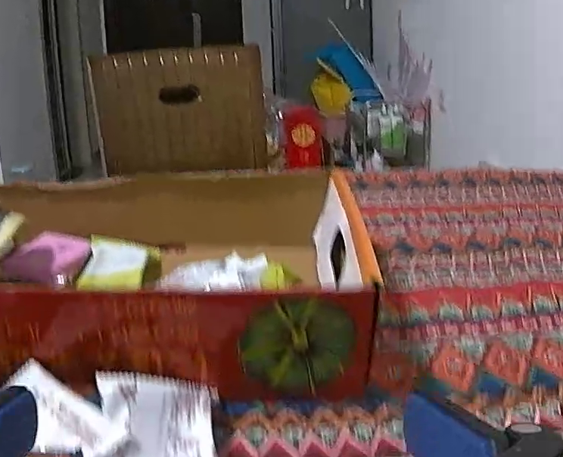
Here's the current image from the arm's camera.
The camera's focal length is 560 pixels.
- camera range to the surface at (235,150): 4.1 feet.
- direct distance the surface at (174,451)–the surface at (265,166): 3.5 feet.
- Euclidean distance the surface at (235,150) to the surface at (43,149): 8.1 feet.
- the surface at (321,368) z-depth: 0.9 feet.
